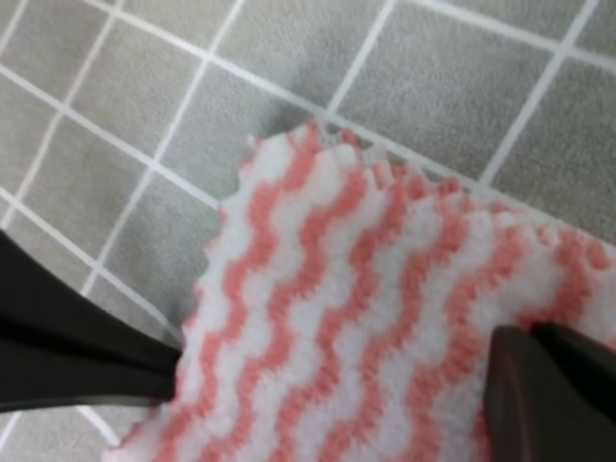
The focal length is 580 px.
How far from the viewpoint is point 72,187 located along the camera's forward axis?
0.20m

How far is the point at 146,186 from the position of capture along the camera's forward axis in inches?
7.45

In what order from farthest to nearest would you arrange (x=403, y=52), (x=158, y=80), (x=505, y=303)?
(x=158, y=80) > (x=403, y=52) > (x=505, y=303)

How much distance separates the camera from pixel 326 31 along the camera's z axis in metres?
0.17

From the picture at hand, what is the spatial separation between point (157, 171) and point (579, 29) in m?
0.12

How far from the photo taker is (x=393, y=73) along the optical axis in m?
0.16

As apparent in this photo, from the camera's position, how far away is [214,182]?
179mm

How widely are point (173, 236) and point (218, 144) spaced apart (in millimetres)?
31

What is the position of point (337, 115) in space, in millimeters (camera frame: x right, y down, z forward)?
(11, -37, 164)

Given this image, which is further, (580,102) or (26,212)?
(26,212)

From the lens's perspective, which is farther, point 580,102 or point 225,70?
point 225,70

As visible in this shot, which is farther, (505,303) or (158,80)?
(158,80)

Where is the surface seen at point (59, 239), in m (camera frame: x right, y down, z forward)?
(-0.081, -0.003, 0.200)

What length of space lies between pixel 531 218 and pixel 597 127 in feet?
0.08

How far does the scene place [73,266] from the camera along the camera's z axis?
0.20 meters

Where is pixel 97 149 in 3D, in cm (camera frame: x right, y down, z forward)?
(-6.8, -3.3, 19.9)

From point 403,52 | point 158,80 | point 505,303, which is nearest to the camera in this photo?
point 505,303

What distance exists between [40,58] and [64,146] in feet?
0.13

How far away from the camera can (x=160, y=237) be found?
0.18 meters

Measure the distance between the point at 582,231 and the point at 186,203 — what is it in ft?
0.36

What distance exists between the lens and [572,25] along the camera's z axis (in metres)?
0.14

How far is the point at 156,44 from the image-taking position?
0.20 meters
